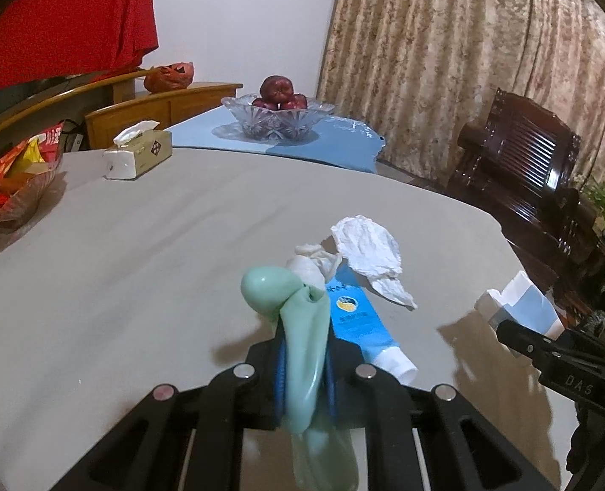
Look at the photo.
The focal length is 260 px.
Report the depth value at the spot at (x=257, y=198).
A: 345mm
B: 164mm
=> A
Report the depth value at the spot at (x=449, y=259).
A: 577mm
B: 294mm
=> B
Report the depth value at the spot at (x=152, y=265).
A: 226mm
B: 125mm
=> A
